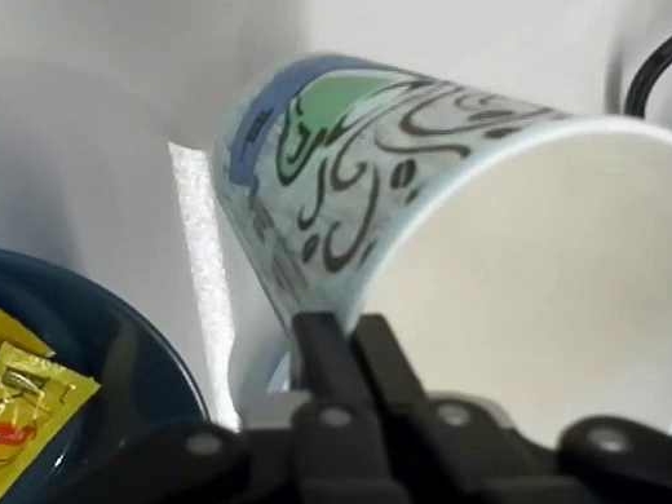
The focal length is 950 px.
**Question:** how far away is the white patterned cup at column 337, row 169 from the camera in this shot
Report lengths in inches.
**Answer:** Around 7.3 in.

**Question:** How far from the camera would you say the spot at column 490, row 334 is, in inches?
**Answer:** Around 8.9 in.

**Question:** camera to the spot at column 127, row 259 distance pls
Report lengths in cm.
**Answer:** Around 31.8 cm.

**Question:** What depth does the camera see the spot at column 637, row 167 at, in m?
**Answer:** Around 0.198 m.

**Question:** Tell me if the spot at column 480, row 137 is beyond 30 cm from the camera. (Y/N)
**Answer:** N.

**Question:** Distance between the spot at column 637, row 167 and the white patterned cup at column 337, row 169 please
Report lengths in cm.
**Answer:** Around 5.9 cm.

